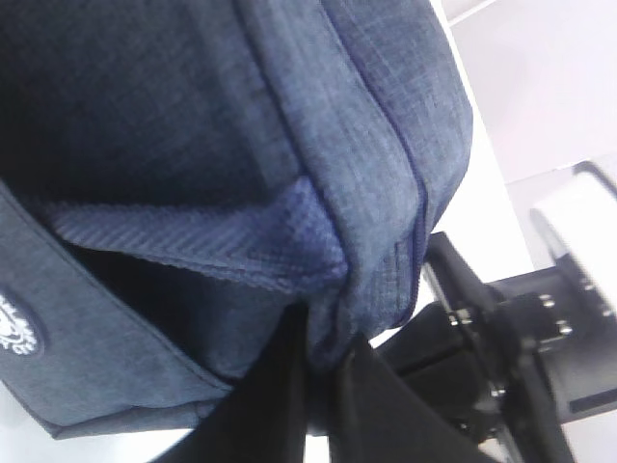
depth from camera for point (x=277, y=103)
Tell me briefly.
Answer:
The depth of point (x=277, y=103) is 7.8cm.
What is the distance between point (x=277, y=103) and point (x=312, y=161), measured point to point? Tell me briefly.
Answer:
In the real scene, point (x=277, y=103) and point (x=312, y=161) are separated by 1.1cm, point to point.
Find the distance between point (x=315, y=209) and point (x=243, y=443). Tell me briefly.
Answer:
A straight line from point (x=315, y=209) to point (x=243, y=443) would be 3.6cm long.
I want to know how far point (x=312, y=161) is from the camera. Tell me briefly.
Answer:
In this image, the depth of point (x=312, y=161) is roughly 7.9cm.
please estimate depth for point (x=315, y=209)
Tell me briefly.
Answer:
Looking through the camera, point (x=315, y=209) is about 8.0cm away.
